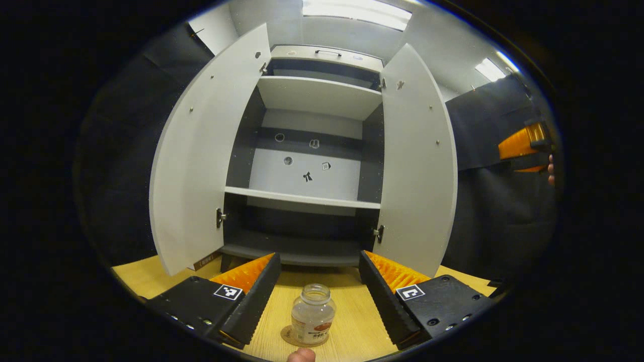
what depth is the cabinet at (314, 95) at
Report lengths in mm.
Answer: 542 mm
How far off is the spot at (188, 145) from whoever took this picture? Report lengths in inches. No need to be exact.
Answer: 8 in
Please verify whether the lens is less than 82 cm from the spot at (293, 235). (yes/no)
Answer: yes
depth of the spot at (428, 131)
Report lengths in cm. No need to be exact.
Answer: 27 cm
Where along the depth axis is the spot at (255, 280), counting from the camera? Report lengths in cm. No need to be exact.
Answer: 9 cm
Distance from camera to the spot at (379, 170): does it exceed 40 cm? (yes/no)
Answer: yes
